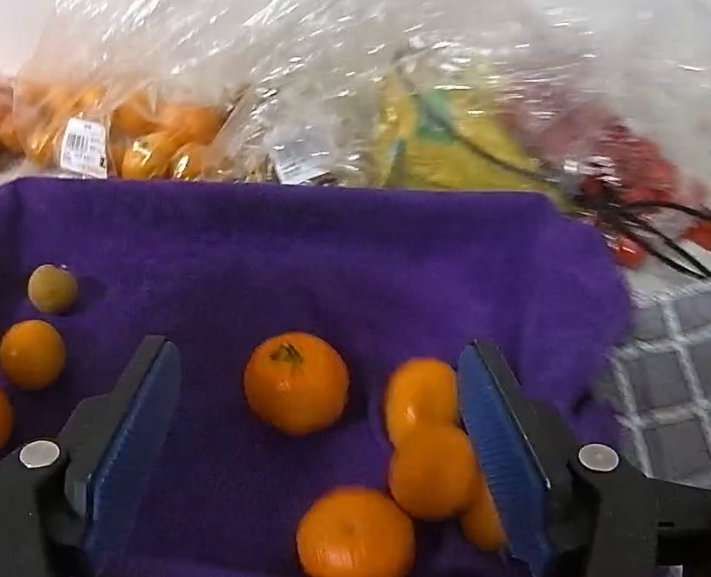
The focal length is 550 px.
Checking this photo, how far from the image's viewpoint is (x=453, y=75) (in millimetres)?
288

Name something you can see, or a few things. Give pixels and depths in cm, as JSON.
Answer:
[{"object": "stemmed orange", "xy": [296, 382], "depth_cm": 21.8}]

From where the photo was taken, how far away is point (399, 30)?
288 mm

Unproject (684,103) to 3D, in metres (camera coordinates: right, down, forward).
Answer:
(0.228, -0.117, 0.311)

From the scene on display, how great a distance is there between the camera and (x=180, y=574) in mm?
166

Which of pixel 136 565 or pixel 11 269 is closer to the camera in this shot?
pixel 136 565

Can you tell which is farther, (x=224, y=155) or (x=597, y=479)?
(x=224, y=155)

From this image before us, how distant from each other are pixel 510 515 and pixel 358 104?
274mm

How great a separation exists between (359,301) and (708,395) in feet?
0.631

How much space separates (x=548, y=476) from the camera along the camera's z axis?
0.075m

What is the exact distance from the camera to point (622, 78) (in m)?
0.315

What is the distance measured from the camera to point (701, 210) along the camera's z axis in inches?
11.88

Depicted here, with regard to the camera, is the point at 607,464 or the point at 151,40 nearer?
the point at 607,464

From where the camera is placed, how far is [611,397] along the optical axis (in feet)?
0.812

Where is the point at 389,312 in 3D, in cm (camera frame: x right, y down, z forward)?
(1.7, 1.2, 27.8)

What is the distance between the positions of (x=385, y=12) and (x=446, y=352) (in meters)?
0.191

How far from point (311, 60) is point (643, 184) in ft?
0.721

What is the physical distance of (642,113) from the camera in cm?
31.7
